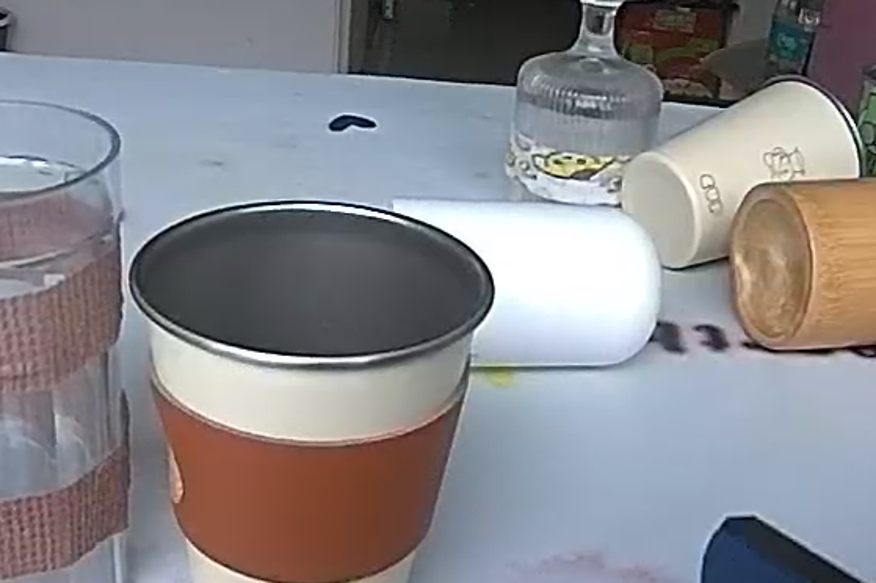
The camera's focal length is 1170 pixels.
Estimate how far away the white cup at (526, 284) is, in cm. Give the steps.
Actual size ≈ 6.2 cm
Edges: (525, 368), (528, 202)
Size in the image = √((528 - 525)² + (368 - 202)²) = 166 px
Distance = focal length × actual size / size in the image = 1170 × 6.2 / 166 = 43.7 cm
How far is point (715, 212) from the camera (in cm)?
50.3
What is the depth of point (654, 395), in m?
0.43
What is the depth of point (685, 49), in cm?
298.5
